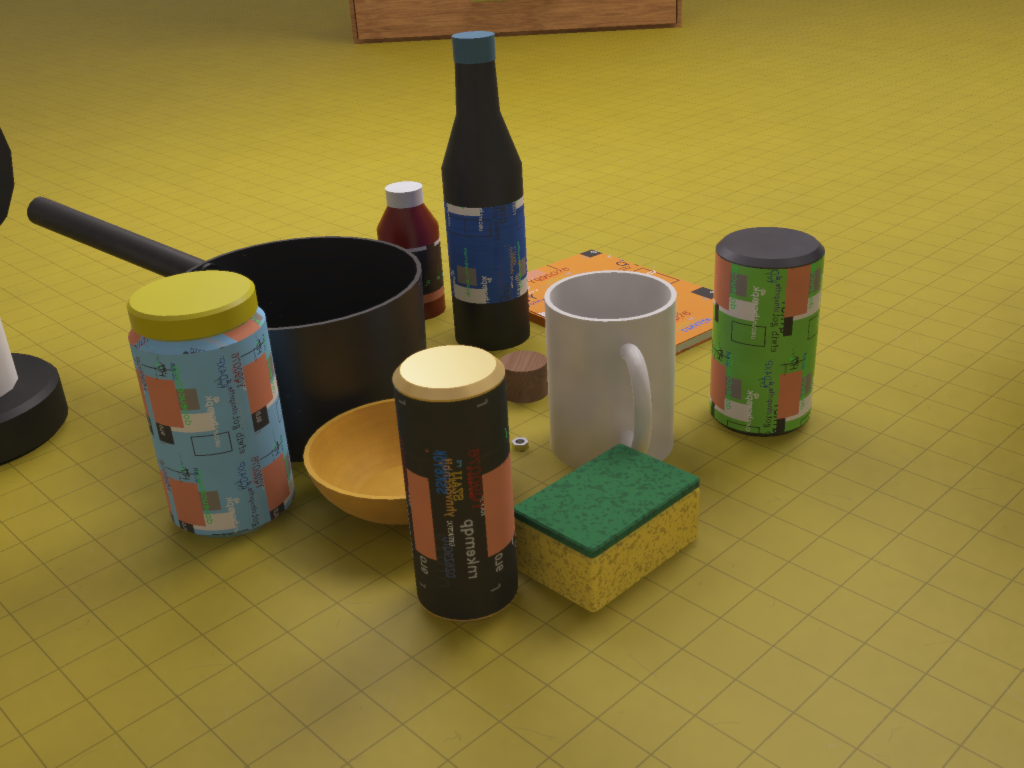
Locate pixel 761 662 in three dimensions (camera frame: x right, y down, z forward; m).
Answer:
(0.118, 0.132, 0.501)

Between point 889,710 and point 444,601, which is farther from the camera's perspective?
point 444,601

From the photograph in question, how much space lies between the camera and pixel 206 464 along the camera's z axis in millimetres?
585

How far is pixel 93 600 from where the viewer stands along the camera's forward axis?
0.57 m

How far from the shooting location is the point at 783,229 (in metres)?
0.67

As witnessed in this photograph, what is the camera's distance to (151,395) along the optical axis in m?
0.57

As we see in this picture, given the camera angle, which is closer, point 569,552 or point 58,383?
point 569,552

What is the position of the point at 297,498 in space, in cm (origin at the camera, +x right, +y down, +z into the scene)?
(-13.1, 7.0, 64.8)

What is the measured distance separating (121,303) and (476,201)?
37.6cm

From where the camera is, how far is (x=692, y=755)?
45.3 cm

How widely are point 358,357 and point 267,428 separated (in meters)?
0.09

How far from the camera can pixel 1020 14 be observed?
6.703ft

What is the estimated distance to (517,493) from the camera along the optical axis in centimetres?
64.0

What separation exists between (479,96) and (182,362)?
30.8 centimetres

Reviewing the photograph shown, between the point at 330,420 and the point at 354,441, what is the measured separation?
2.1 centimetres

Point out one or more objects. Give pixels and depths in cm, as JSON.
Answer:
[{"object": "jar", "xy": [211, 401], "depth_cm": 56.9}, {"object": "bottle", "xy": [484, 207], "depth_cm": 76.8}]

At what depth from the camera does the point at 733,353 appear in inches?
26.14

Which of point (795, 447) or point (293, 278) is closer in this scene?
point (795, 447)
